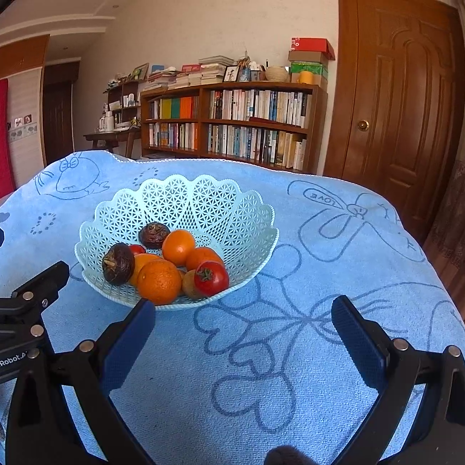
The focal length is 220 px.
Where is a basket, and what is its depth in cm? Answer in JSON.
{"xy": [228, 220], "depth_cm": 28.7}
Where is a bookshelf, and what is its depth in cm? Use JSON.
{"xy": [312, 133], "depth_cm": 109.3}
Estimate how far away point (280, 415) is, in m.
0.116
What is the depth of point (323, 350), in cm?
16.3
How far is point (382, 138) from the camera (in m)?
1.022
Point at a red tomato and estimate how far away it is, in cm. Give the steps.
Location: (210, 278)
Opposite edges: (202, 262), (218, 292)
Size in pixels = √((218 − 202)² + (292 − 262)²) = 34 px
True size ≈ 2.5 cm
Distance from the camera = focal length × true size ÷ size in pixels = 220 × 2.5 ÷ 34 = 16.2 cm
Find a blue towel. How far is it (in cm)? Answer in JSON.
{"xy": [244, 375], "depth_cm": 14.3}
